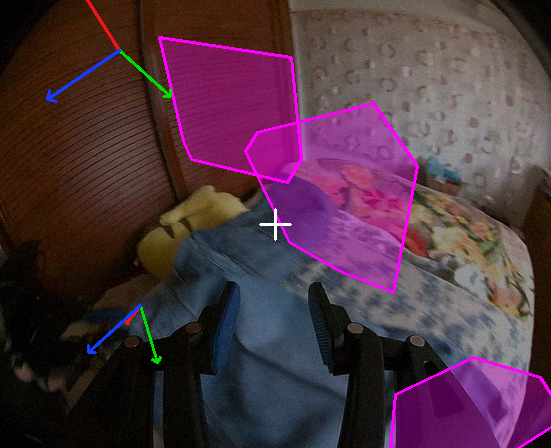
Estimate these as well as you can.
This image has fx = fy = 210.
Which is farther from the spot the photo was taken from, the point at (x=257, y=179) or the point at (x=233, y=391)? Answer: the point at (x=257, y=179)
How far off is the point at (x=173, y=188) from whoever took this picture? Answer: ~0.703 meters
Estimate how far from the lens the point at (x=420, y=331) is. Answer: ~0.303 meters
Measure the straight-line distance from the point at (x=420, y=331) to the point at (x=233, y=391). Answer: ~0.341 meters
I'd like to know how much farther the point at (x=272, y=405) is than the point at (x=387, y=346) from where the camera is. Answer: ~0.157 meters
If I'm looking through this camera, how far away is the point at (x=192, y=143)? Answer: ~0.706 meters
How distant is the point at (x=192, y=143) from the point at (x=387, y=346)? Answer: ~0.819 meters
